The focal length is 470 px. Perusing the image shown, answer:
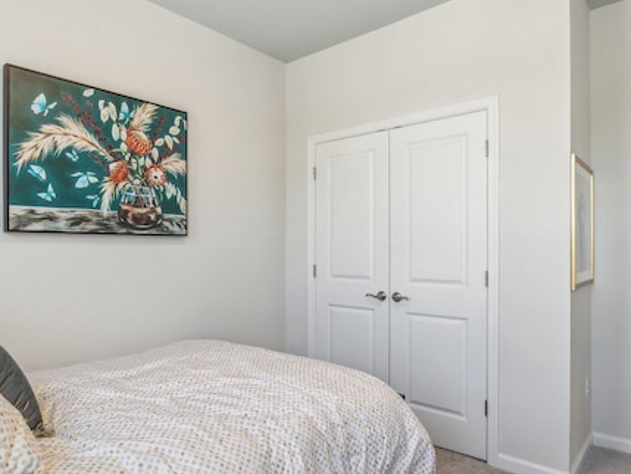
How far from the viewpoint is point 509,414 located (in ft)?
8.88

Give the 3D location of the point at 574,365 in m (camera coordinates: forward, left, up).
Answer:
(2.65, -1.38, -0.70)

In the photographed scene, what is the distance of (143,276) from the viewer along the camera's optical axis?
8.66ft

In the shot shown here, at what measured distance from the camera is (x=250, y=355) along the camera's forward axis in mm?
2261

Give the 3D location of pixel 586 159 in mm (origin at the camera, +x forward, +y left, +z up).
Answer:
(2990, -1600, 455)

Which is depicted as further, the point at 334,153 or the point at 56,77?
the point at 334,153

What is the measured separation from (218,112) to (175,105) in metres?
0.36

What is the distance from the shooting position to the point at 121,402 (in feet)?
5.09

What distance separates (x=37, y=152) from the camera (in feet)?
6.97

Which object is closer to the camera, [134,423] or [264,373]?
[134,423]

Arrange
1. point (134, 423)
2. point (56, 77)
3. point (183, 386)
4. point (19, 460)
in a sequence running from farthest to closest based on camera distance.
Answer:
point (56, 77)
point (183, 386)
point (134, 423)
point (19, 460)

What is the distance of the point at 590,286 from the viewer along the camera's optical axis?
307 centimetres

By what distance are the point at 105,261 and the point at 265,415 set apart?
1463 mm

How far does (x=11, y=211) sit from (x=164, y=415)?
1.31m

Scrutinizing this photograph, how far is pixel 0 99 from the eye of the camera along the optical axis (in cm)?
206

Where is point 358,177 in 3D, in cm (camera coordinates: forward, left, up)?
(335, -29, 41)

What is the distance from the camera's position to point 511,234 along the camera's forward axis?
2.74m

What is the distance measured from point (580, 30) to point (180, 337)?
9.73 feet

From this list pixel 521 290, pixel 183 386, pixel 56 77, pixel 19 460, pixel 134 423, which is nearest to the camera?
pixel 19 460

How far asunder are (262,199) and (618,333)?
2.47 m

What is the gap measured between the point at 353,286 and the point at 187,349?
1.36 m

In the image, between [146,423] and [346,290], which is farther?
[346,290]

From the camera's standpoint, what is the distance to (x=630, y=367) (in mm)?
3023
